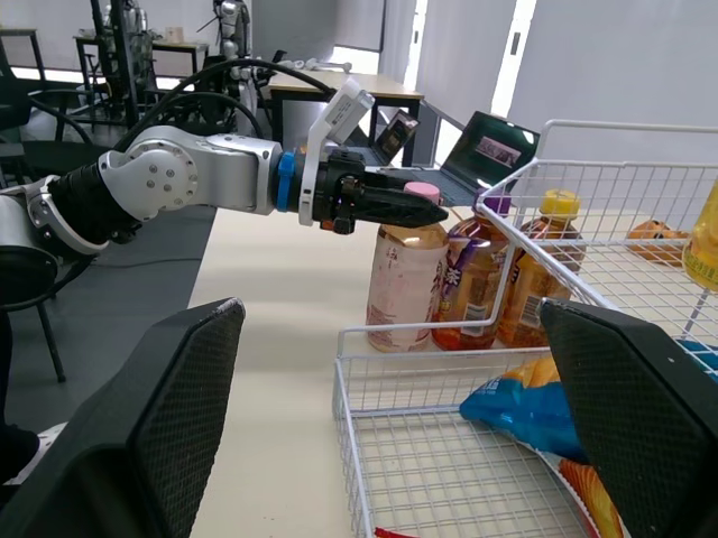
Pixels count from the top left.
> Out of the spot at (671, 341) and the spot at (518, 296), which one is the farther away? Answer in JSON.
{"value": "spot at (518, 296)"}
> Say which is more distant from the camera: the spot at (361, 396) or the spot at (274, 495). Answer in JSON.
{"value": "spot at (361, 396)"}
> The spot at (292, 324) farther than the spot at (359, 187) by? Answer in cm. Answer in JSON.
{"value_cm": 10.3}
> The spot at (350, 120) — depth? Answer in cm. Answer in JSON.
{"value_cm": 34.8}
